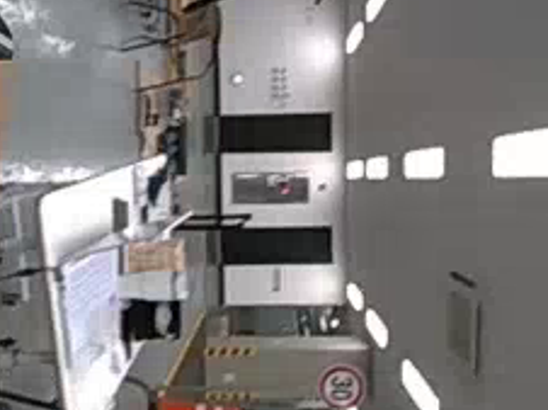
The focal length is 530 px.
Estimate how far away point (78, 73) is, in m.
3.199
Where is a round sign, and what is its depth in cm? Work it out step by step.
Pixel: (343, 384)
Opposite edges: (321, 386), (364, 386)
Span in the image = 364 - 321 = 43 px
Real span ≈ 41.5 cm
Distance from the camera = focal length · real span / span in the image = 530 · 41.5 / 43 = 511.5 cm
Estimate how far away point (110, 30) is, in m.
3.779
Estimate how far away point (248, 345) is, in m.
8.345
